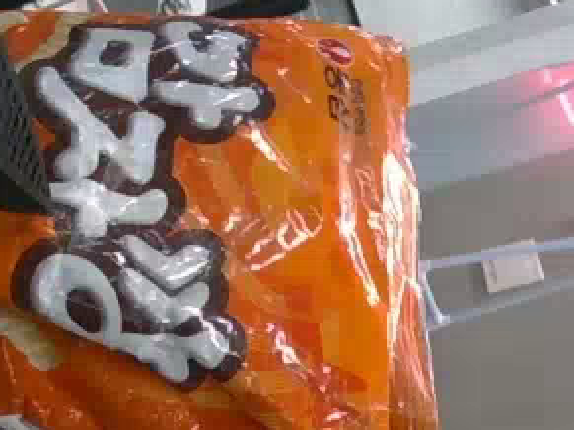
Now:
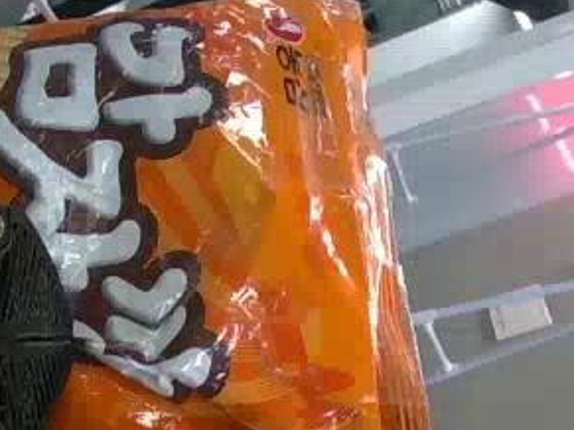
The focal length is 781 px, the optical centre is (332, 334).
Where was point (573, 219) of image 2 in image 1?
[571, 174]
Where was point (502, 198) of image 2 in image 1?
[501, 149]
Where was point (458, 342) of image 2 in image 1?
[450, 293]
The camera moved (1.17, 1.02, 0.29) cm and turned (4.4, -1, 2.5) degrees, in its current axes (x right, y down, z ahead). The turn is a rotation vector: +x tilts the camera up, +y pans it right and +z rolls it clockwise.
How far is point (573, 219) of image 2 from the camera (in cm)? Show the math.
Match in image 1: (571, 174)
Lens distortion: small
Without the rotation = (571, 174) rotated by (-4.4, 1, -2.5) degrees = (577, 225)
Parallax in y = 225 − 219 = 6 px, too small to triangulate
Estimated depth ≈ 172.3 cm
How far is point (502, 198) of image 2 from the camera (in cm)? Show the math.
Match in image 1: (501, 149)
Lens distortion: small
Without the rotation = (501, 149) rotated by (-4.4, 1, -2.5) degrees = (506, 203)
Parallax in y = 203 − 198 = 5 px, too small to triangulate
Estimated depth ≈ 182.1 cm
